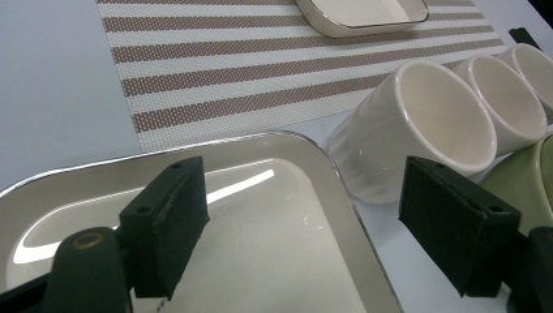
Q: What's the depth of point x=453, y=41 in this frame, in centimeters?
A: 32.1
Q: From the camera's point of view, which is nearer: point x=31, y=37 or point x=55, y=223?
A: point x=55, y=223
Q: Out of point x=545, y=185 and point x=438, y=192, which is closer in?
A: point x=438, y=192
